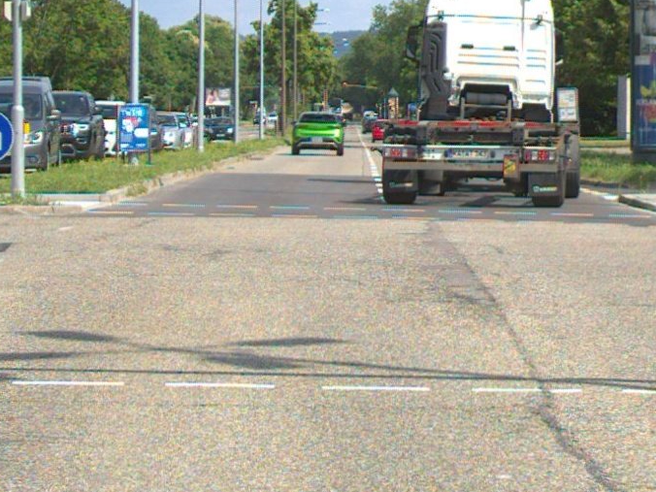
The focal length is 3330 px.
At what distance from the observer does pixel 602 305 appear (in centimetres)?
2004

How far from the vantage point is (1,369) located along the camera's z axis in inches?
616

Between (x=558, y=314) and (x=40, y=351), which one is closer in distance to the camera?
(x=40, y=351)

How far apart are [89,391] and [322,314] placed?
14.6 feet

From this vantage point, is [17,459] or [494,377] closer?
[17,459]

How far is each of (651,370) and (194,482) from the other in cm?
493

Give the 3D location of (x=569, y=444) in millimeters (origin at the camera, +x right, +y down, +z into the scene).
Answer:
(955, 781, 13230)

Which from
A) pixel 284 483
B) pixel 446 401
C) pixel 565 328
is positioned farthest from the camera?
pixel 565 328

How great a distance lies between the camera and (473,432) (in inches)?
534

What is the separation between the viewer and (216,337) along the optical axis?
1767 cm

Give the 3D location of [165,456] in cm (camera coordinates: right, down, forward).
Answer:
(-61, 79, 1257)

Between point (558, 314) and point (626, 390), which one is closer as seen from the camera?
point (626, 390)

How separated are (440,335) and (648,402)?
11.4 ft

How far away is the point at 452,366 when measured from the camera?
1639 cm

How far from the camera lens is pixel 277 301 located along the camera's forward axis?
66.6ft

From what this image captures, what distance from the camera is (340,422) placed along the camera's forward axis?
13812mm

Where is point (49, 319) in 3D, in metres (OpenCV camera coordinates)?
(-1.57, 0.41, 18.71)

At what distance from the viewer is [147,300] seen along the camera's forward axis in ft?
66.3

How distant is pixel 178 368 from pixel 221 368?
0.21 metres

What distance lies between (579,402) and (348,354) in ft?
7.96

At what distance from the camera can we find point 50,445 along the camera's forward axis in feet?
42.4

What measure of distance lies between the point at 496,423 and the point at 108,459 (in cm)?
207

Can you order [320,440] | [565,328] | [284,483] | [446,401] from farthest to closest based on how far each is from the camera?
[565,328], [446,401], [320,440], [284,483]
